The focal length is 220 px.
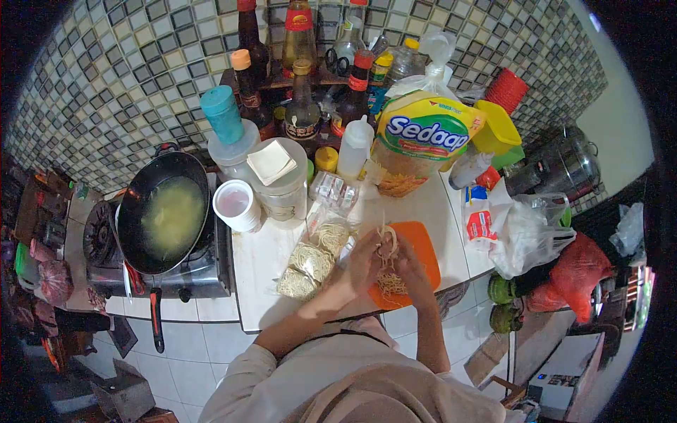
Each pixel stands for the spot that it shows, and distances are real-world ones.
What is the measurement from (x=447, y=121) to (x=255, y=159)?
317mm

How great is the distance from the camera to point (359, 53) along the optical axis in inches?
10.94

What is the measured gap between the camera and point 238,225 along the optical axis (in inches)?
13.76

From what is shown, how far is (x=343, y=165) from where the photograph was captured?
1.482ft

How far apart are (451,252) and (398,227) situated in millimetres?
211

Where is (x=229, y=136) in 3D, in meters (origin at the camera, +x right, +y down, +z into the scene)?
(-0.157, -0.127, 0.296)

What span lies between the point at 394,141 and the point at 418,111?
7.6 cm

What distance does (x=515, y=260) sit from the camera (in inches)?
16.89

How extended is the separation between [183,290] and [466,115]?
79.2 cm

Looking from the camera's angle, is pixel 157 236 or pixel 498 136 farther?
pixel 157 236

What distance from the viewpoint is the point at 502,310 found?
1230 mm

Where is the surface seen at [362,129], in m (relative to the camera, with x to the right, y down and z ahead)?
(0.056, -0.154, 0.352)

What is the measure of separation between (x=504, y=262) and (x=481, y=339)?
138.3 centimetres

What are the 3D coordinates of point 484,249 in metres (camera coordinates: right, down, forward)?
(0.446, 0.092, 0.507)

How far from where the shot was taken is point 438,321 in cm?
31.7

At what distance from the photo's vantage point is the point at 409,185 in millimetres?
459

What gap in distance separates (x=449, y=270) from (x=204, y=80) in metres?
0.789

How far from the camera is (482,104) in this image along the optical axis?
1.237 ft

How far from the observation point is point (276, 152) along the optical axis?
27.8 cm
